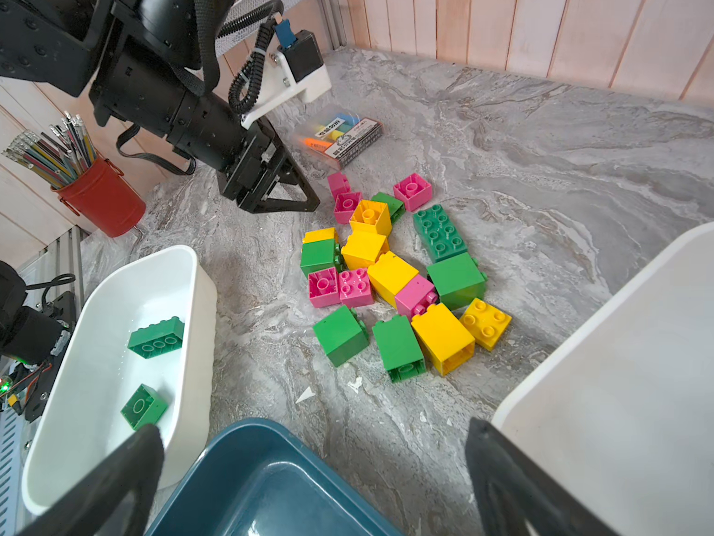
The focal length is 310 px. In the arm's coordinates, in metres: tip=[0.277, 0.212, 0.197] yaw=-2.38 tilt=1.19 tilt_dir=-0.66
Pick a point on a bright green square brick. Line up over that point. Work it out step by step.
Bright green square brick: pixel (395, 338)
Going straight down, the gripper lands at: (392, 495)
Gap right in the image: about 0.024 m
Gap up in the image: about 0.099 m
Image right, in the arm's axes = (cos(yaw), sin(yaw)) = (cos(-2.38), sin(-2.38)) = (-0.724, -0.690)
Image up, in the arm's axes = (-sin(yaw), cos(yaw)) = (0.690, -0.724)
Move = gap right * image right + gap up * image up = 0.024 * (-0.724, -0.690) + 0.099 * (0.690, -0.724) = (0.051, -0.088) m
New position = tip + move = (0.277, 0.212) + (0.051, -0.088) = (0.328, 0.124) m
Distance to move = sqrt(0.051^2 + (-0.088)^2) = 0.102 m
Already lined up (within 0.02 m)? 0.102 >= 0.02, so no
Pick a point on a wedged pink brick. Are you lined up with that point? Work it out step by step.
Wedged pink brick: pixel (355, 291)
Going straight down, the gripper lands at: (392, 495)
Gap right in the image: about -0.008 m
Gap up in the image: about 0.158 m
Image right, in the arm's axes = (cos(yaw), sin(yaw)) = (cos(-2.38), sin(-2.38)) = (-0.724, -0.690)
Image up, in the arm's axes = (-sin(yaw), cos(yaw)) = (0.690, -0.724)
Move = gap right * image right + gap up * image up = -0.008 * (-0.724, -0.690) + 0.158 * (0.690, -0.724) = (0.115, -0.109) m
New position = tip + move = (0.277, 0.212) + (0.115, -0.109) = (0.392, 0.103) m
Distance to move = sqrt(0.115^2 + (-0.109)^2) = 0.158 m
Lined up (within 0.02 m)? 0.158 >= 0.02, so no
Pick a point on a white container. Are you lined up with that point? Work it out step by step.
White container: pixel (160, 287)
Going straight down, the gripper lands at: (392, 495)
Gap right in the image: about -0.269 m
Gap up in the image: about 0.225 m
Image right, in the arm's axes = (cos(yaw), sin(yaw)) = (cos(-2.38), sin(-2.38)) = (-0.724, -0.690)
Image up, in the arm's axes = (-sin(yaw), cos(yaw)) = (0.690, -0.724)
Move = gap right * image right + gap up * image up = -0.269 * (-0.724, -0.690) + 0.225 * (0.690, -0.724) = (0.350, 0.023) m
New position = tip + move = (0.277, 0.212) + (0.350, 0.023) = (0.627, 0.235) m
Distance to move = sqrt(0.350^2 + 0.023^2) = 0.351 m
Lined up (within 0.02 m)? 0.351 >= 0.02, so no
